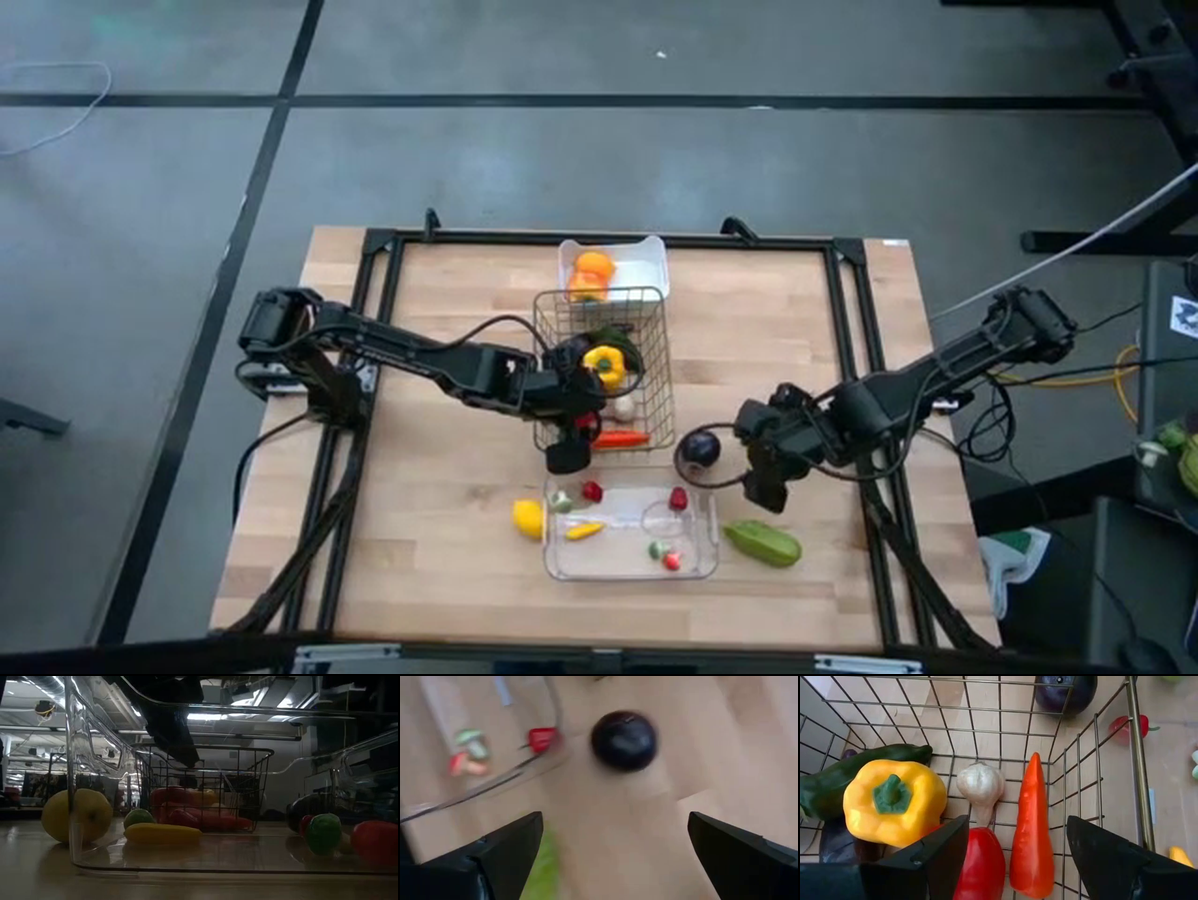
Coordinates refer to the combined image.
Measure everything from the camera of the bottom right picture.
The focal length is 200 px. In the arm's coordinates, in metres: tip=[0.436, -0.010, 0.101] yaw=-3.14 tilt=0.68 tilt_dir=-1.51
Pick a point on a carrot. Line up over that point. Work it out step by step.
Carrot: pixel (1031, 831)
Going straight down, the gripper lands at: (1016, 839)
Offset right in the image ≈ 0.013 m
Offset up in the image ≈ 0.006 m
Image right, in the arm's axes = (cos(yaw), sin(yaw)) = (cos(-3.14), sin(-3.14)) = (-1.000, -0.002)
Image up, in the arm's axes = (-sin(yaw), cos(yaw)) = (0.002, -1.000)
Move = offset right · image right + offset up · image up = 0.013 · (-1.000, -0.002) + 0.006 · (0.002, -1.000) = (-0.013, -0.006) m
Goal = tip + move = (0.436, -0.010) + (-0.013, -0.006) = (0.423, -0.016) m
Distance to move = √((-0.013)² + (-0.006)²) = 0.014 m
Lined up already (within 0.02 m)? 0.014 < 0.02, so yes
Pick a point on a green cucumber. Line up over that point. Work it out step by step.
Green cucumber: pixel (836, 780)
Going straight down, the gripper lands at: (1016, 839)
Offset right in the image ≈ -0.155 m
Offset up in the image ≈ 0.046 m
Image right, in the arm's axes = (cos(yaw), sin(yaw)) = (cos(-3.14), sin(-3.14)) = (-1.000, -0.002)
Image up, in the arm's axes = (-sin(yaw), cos(yaw)) = (0.002, -1.000)
Move = offset right · image right + offset up · image up = -0.155 · (-1.000, -0.002) + 0.046 · (0.002, -1.000) = (0.155, -0.046) m
Goal = tip + move = (0.436, -0.010) + (0.155, -0.046) = (0.591, -0.056) m
Distance to move = √(0.155² + (-0.046)²) = 0.162 m
Lined up already (within 0.02 m)? 0.162 ≥ 0.02, so no
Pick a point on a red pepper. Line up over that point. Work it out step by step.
Red pepper: pixel (983, 862)
Going straight down, the gripper lands at: (1016, 839)
Offset right in the image ≈ -0.025 m
Offset up in the image ≈ -0.020 m
Image right, in the arm's axes = (cos(yaw), sin(yaw)) = (cos(-3.14), sin(-3.14)) = (-1.000, -0.002)
Image up, in the arm's axes = (-sin(yaw), cos(yaw)) = (0.002, -1.000)
Move = offset right · image right + offset up · image up = -0.025 · (-1.000, -0.002) + (-0.020) · (0.002, -1.000) = (0.025, 0.020) m
Goal = tip + move = (0.436, -0.010) + (0.025, 0.020) = (0.461, 0.010) m
Distance to move = √(0.025² + 0.020²) = 0.032 m
Lined up already (within 0.02 m)? 0.032 ≥ 0.02, so no
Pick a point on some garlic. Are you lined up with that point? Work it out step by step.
Garlic: pixel (980, 783)
Going straight down, the gripper lands at: (1016, 839)
Offset right in the image ≈ -0.033 m
Offset up in the image ≈ 0.050 m
Image right, in the arm's axes = (cos(yaw), sin(yaw)) = (cos(-3.14), sin(-3.14)) = (-1.000, -0.002)
Image up, in the arm's axes = (-sin(yaw), cos(yaw)) = (0.002, -1.000)
Move = offset right · image right + offset up · image up = -0.033 · (-1.000, -0.002) + 0.050 · (0.002, -1.000) = (0.033, -0.050) m
Goal = tip + move = (0.436, -0.010) + (0.033, -0.050) = (0.469, -0.060) m
Distance to move = √(0.033² + (-0.050)²) = 0.060 m
Lined up (within 0.02 m)? 0.060 ≥ 0.02, so no
